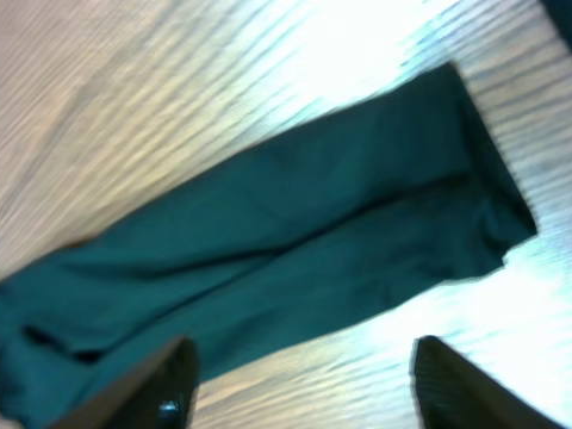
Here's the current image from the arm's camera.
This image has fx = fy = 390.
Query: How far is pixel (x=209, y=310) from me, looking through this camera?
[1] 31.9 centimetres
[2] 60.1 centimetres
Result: [1] 31.9 centimetres
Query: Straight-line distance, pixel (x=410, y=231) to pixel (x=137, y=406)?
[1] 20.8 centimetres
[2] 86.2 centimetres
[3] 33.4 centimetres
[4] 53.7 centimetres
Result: [1] 20.8 centimetres
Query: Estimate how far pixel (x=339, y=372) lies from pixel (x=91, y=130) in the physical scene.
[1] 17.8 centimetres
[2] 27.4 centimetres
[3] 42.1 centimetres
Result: [2] 27.4 centimetres
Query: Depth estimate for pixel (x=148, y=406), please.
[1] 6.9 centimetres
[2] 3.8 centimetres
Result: [1] 6.9 centimetres
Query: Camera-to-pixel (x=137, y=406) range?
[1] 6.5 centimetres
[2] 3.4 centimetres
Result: [1] 6.5 centimetres
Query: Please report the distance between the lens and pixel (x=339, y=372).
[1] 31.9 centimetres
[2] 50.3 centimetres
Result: [1] 31.9 centimetres
